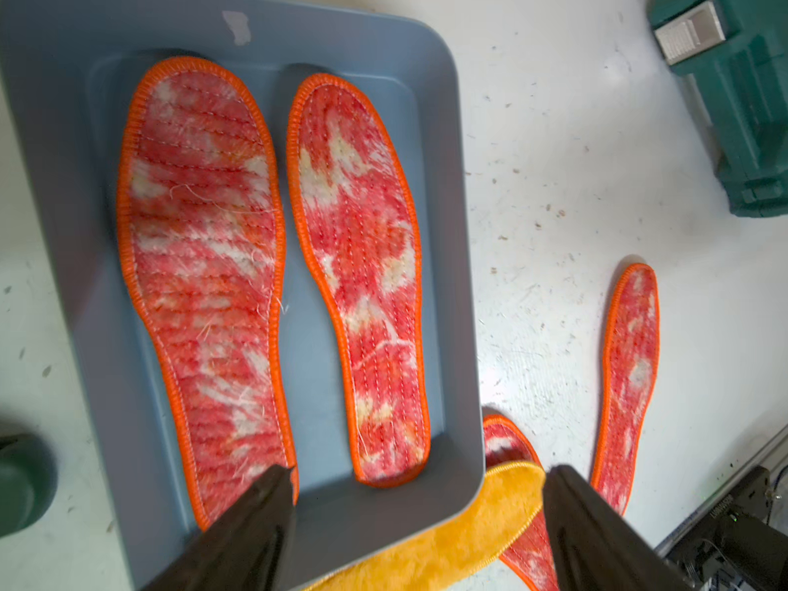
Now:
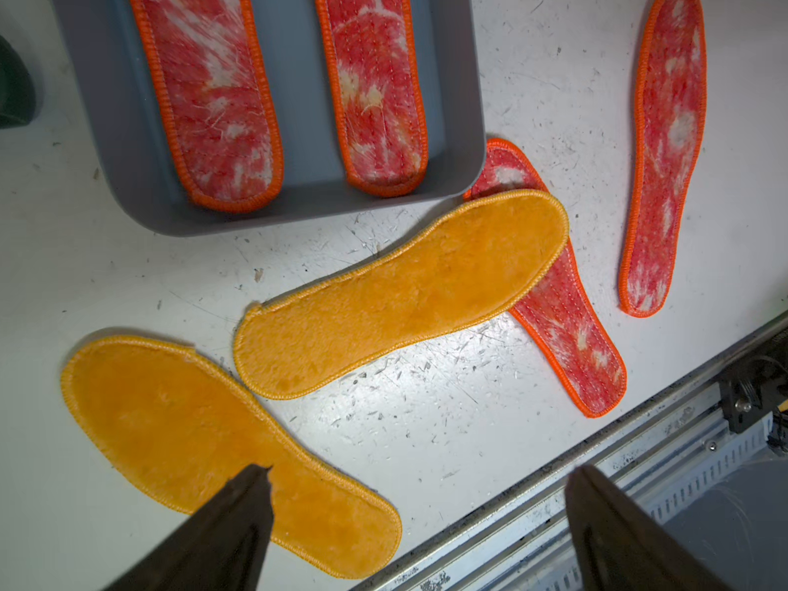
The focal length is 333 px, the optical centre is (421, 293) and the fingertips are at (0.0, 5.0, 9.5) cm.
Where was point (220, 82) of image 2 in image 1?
[245, 432]
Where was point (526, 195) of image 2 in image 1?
[514, 467]
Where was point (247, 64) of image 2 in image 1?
[272, 413]
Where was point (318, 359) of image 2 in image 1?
out of view
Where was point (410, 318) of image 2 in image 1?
[407, 589]
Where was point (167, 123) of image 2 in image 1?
[190, 476]
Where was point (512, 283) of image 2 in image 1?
[499, 540]
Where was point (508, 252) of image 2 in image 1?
[497, 515]
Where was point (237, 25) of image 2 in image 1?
[265, 384]
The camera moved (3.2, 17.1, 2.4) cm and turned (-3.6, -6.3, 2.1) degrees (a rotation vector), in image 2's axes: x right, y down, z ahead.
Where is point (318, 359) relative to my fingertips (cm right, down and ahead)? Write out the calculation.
Match in image 1: out of view, so can't triangulate
Estimated depth ≈ 21.7 cm
Right of the camera ≈ -6.7 cm
Down from the camera ≈ 4.0 cm
Offset = (right, down, depth) − fingertips = (-6.7, 4.0, 21.7) − (0.0, 5.0, 9.5) = (-6.7, -1.0, 12.2) cm
Between the fingers? no
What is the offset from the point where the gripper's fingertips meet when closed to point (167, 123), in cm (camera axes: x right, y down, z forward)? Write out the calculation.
Match in image 1: (190, 476)
Lens distortion: small
Corrected for the turn = (190, 476) rotated by (3.6, 6.3, -2.1) degrees = (252, 446)
Parallax in y = 446 − 123 = 323 px
Pixels from centre = 446 − 293 = 153 px
Depth = (focal length × move down − pixels from centre × move ahead) ÷ parallax = (333 × 17.1 − 153 × 2.4) ÷ 323 = (5694.3 − 367.2) ÷ 323 = 5327.1 ÷ 323 = 16.5 cm
Right of the camera ≈ -12.6 cm
Down from the camera ≈ -7.9 cm
Offset = (right, down, depth) − fingertips = (-12.6, -7.9, 16.5) − (0.0, 5.0, 9.5) = (-12.6, -12.9, 7.0) cm
Between the fingers? no
